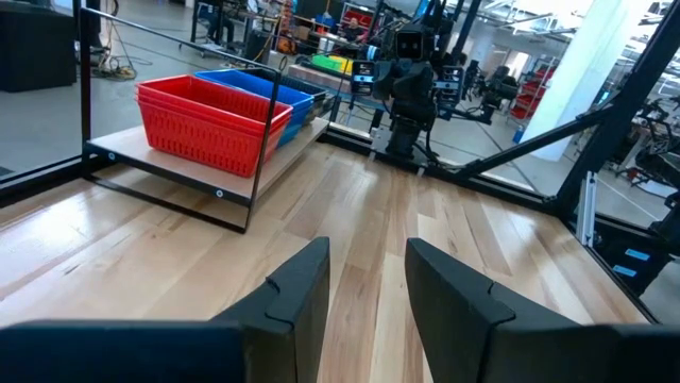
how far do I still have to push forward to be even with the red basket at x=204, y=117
28.2 centimetres

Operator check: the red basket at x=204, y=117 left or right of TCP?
left

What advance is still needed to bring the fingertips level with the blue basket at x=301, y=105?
42.1 centimetres

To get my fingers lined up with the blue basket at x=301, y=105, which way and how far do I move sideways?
left 7.2 centimetres

